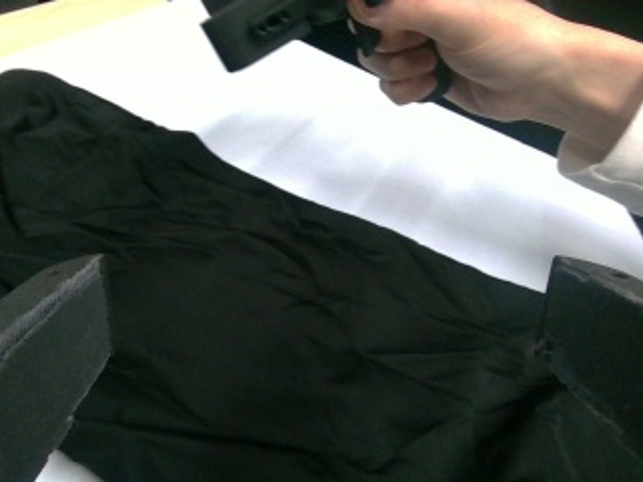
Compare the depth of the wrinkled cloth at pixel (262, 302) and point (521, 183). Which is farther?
point (521, 183)
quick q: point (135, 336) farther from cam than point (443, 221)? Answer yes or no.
no
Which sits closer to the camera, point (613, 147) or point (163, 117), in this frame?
point (613, 147)
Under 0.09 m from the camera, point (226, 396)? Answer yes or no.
no
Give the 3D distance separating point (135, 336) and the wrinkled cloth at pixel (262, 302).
0.064 m
